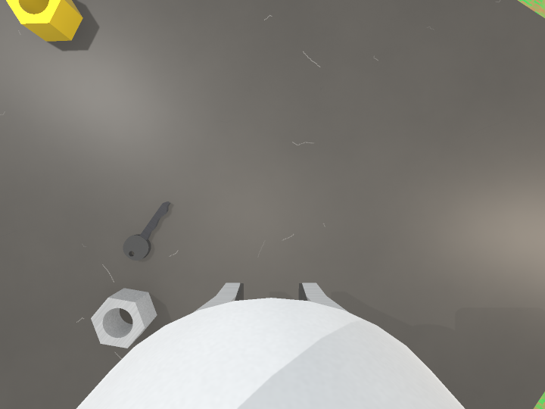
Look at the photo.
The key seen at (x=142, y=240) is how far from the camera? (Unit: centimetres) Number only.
16.7

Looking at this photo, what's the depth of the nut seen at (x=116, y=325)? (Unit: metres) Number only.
0.164

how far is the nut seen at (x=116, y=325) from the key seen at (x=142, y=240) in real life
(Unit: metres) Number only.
0.063

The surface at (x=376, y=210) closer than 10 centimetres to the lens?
nope

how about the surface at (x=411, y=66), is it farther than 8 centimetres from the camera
yep

